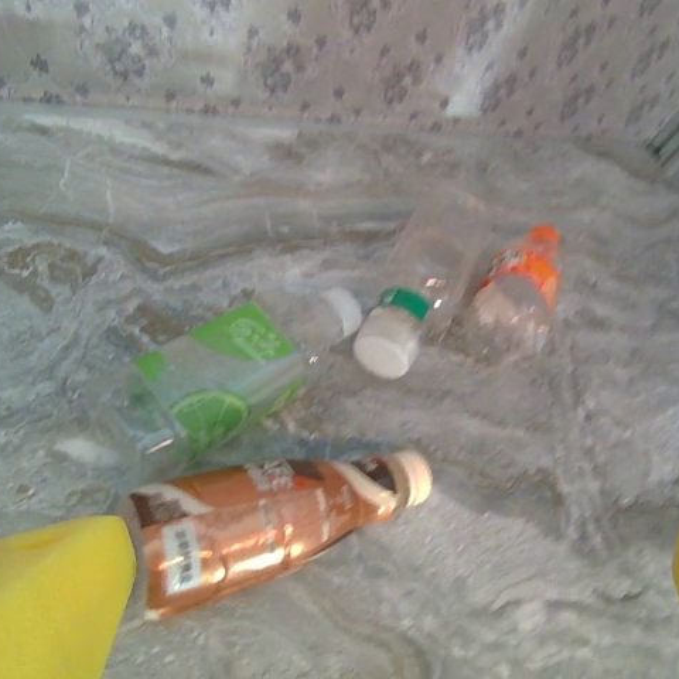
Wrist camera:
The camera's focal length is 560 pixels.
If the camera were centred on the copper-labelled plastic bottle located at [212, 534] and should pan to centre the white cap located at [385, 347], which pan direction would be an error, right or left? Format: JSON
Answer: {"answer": "left"}
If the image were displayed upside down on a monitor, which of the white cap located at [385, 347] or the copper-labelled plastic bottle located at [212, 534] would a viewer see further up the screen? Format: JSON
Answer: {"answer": "the copper-labelled plastic bottle"}
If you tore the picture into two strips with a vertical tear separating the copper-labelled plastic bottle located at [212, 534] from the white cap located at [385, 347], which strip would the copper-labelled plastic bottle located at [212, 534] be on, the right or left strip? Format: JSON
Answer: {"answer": "left"}
